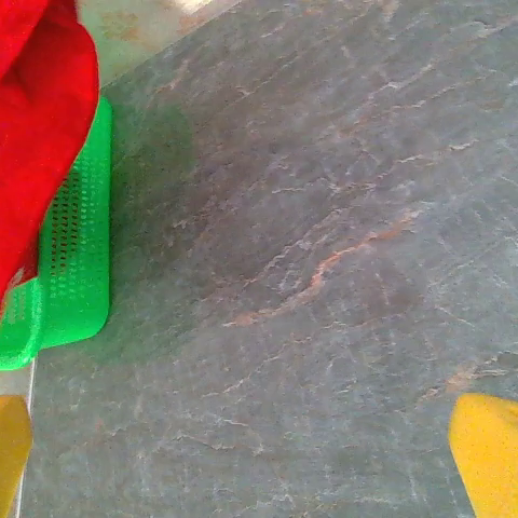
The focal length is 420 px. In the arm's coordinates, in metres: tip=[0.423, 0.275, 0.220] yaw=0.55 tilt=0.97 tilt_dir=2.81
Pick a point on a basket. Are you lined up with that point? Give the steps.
Basket: pixel (58, 308)
Spot straight below the gripper: (477, 378)
Gap right in the picture: about -0.347 m
Gap up in the picture: about 0.059 m
Picture right, in the arm's axes = (cos(yaw), sin(yaw)) = (cos(0.55), sin(0.55)) = (0.853, 0.523)
Picture up, in the arm's axes = (-sin(yaw), cos(yaw)) = (-0.523, 0.853)
Move = gap right * picture right + gap up * picture up = -0.347 * (0.853, 0.523) + 0.059 * (-0.523, 0.853) = (-0.327, -0.131) m
Target = tip + move = (0.423, 0.275) + (-0.327, -0.131) = (0.096, 0.144) m
Distance to move = sqrt((-0.327)^2 + (-0.131)^2) = 0.352 m
Lined up (within 0.02 m)? 0.352 >= 0.02, so no
